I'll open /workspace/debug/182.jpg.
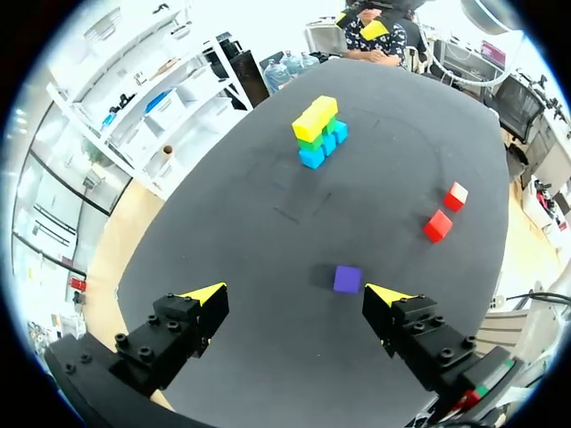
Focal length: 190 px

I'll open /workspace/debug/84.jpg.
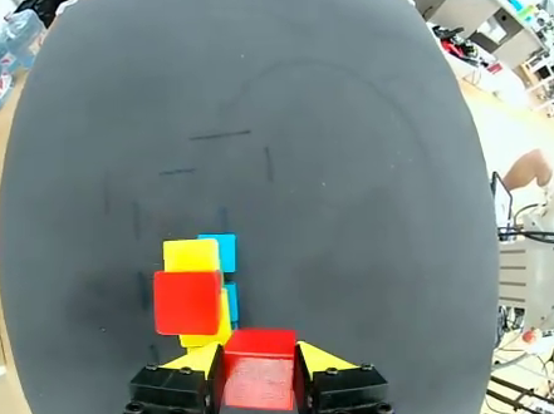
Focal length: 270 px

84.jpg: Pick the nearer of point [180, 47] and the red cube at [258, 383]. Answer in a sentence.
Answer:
That's the red cube at [258, 383].
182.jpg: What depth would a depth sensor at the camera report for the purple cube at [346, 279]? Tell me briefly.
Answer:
Approximately 0.204 metres.
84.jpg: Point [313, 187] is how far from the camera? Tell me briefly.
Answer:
Roughly 0.256 metres from the viewpoint.
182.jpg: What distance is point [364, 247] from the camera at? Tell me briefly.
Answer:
0.243 metres or so.
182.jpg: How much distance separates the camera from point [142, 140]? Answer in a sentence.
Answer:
It's 0.930 metres away.
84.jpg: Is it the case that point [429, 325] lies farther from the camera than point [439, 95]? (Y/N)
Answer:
N
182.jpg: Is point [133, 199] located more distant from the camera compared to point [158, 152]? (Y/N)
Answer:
Y
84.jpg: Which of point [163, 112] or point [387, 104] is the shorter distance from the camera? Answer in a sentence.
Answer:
Point [163, 112] is closer.
